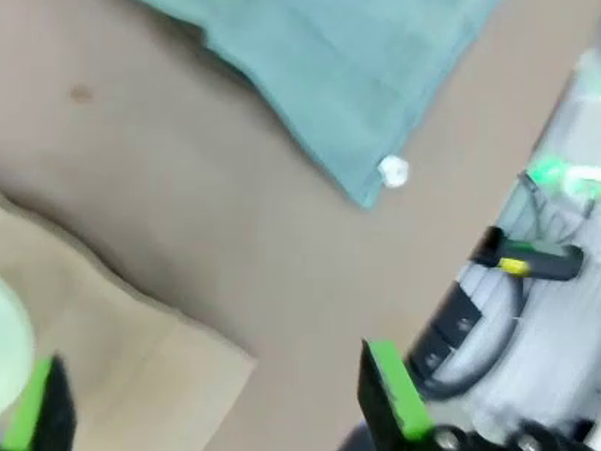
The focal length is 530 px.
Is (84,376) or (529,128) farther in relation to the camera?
(529,128)

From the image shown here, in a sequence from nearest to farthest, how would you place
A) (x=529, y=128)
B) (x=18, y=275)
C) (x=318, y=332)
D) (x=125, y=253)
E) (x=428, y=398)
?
(x=18, y=275) → (x=125, y=253) → (x=318, y=332) → (x=529, y=128) → (x=428, y=398)

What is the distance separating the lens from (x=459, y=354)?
2.247 feet

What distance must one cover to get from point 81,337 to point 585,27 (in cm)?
60.1

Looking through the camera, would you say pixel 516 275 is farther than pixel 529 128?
Yes

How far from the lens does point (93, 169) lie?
365 millimetres

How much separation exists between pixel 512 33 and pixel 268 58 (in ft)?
0.88

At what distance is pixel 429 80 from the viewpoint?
1.416ft

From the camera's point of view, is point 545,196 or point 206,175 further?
point 545,196

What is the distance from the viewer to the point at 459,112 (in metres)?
0.47

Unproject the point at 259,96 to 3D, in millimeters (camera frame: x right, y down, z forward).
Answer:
(-31, -100, 402)

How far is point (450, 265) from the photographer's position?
1.595ft

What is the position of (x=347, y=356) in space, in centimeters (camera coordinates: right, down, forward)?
(4.2, 11.5, 46.0)

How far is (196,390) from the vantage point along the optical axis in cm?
40.8

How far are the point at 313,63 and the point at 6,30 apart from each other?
23.7 cm

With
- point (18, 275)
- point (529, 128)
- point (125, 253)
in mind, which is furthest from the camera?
point (529, 128)

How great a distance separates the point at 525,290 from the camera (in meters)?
0.71

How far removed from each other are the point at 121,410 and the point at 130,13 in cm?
30.3

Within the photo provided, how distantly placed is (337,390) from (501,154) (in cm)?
27.1

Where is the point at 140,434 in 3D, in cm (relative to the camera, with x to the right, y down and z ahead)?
(-12.3, 16.5, 38.4)

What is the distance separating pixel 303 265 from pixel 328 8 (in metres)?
0.21

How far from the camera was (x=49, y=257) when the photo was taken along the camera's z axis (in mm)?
349

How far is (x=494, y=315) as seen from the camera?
698 millimetres
